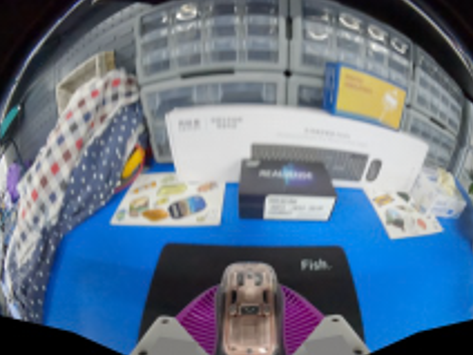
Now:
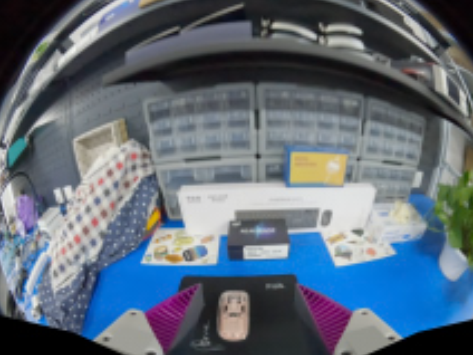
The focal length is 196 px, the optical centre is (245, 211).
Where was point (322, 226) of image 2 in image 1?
[367, 181]
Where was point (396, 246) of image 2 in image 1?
[441, 222]
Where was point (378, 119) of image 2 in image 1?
[426, 70]
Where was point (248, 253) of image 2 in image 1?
[272, 208]
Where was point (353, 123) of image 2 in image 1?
[404, 63]
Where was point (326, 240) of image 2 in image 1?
[373, 200]
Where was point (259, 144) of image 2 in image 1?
[291, 57]
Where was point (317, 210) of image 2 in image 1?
[366, 158]
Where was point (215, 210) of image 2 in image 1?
[220, 143]
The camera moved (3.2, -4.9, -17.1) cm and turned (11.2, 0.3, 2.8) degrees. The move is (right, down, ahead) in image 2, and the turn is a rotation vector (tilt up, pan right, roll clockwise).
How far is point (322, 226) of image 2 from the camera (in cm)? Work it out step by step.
Match in image 1: (367, 181)
Lens distortion: too large to triangulate
Depth ≈ 52.3 cm
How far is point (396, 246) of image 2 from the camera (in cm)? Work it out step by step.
Match in image 1: (441, 222)
Lens distortion: too large to triangulate
Depth ≈ 44.5 cm
